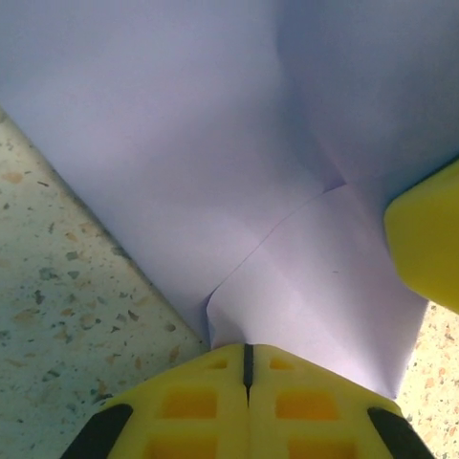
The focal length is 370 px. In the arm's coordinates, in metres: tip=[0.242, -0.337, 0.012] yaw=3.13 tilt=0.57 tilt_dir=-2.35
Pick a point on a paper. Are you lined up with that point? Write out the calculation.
Paper: at (210, 124)
Spot straight below the gripper: (247, 363)
Offset right in the image ≈ -0.010 m
Offset up in the image ≈ 0.058 m
Image right, in the arm's axes = (cos(yaw), sin(yaw)) = (cos(3.13), sin(3.13)) = (-1.000, 0.012)
Image up, in the arm's axes = (-sin(yaw), cos(yaw)) = (-0.012, -1.000)
Move = offset right × image right + offset up × image up = -0.010 × (-1.000, 0.012) + 0.058 × (-0.012, -1.000) = (0.009, -0.058) m
Goal = tip + move = (0.242, -0.337) + (0.009, -0.058) = (0.251, -0.395) m
Distance to move = √(0.009² + (-0.058)²) = 0.059 m
Lined up (within 0.02 m)? 0.059 ≥ 0.02, so no
